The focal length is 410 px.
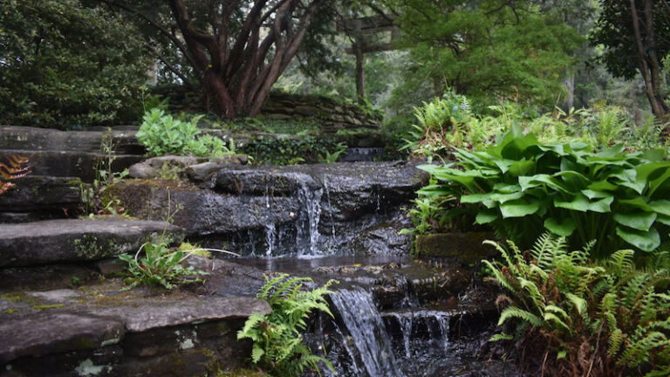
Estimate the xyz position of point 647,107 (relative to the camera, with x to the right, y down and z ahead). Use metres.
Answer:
(16.23, -4.19, 21.36)

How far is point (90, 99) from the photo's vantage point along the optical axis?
7.20m

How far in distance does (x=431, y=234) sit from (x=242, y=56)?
9.11m

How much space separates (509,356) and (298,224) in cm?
316

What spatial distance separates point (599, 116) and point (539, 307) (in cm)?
374

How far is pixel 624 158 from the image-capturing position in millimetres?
3012

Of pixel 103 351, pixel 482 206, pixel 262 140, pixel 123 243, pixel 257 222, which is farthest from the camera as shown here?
pixel 262 140

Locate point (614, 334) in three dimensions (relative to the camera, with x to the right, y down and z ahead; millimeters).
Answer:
(1524, 797, 2244)

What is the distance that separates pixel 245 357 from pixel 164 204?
302 cm

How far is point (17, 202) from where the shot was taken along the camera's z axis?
324 cm

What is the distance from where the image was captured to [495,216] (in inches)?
127

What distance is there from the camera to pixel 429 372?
2928 millimetres

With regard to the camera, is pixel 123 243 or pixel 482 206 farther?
pixel 482 206

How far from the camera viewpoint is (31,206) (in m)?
3.33

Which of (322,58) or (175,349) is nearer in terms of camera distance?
(175,349)

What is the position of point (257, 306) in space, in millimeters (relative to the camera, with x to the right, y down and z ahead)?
(-452, 691, 2408)

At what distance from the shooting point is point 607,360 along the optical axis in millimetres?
2312

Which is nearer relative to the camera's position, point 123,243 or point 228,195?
point 123,243

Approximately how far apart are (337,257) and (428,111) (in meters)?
2.78

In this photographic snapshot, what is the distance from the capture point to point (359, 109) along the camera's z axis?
15.5 meters

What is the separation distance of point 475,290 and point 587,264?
966mm

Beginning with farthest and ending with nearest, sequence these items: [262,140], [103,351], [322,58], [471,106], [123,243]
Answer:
[322,58] → [262,140] → [471,106] → [123,243] → [103,351]

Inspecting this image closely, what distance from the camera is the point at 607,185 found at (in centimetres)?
277
